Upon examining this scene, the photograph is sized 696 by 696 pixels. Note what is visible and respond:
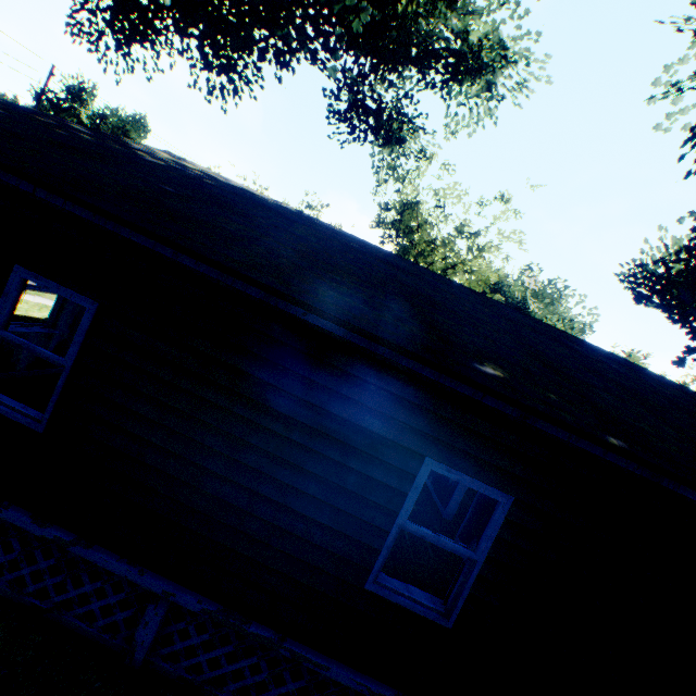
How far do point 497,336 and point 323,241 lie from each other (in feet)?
9.95

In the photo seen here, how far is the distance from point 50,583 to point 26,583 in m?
0.58

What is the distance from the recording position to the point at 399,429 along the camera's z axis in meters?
3.78

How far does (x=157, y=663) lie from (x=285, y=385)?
3538mm

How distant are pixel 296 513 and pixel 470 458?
1995 millimetres

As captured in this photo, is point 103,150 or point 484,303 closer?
point 103,150

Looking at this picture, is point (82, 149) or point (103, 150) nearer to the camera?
point (82, 149)

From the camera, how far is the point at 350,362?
3783 millimetres

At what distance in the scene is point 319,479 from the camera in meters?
3.82

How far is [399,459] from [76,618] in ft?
13.8

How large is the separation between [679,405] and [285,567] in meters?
6.25

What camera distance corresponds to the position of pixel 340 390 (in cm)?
379

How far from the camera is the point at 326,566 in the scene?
3.83 metres

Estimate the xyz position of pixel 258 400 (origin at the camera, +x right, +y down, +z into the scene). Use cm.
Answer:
(-99, 58, 382)

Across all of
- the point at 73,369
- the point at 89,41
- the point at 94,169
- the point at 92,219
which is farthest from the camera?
the point at 89,41

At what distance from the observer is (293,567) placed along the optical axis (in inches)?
151

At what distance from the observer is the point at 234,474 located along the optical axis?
3.84 m

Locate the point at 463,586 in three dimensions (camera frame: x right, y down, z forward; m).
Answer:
(1.27, 2.61, 3.81)

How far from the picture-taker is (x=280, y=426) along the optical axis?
3818 millimetres

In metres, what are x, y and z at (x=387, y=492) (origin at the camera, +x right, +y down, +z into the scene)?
(0.43, 1.57, 3.79)

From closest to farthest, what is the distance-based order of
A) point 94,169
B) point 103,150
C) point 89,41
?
point 94,169 → point 103,150 → point 89,41

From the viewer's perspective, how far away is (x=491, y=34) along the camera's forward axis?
20641 millimetres

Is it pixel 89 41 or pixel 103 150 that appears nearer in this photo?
pixel 103 150
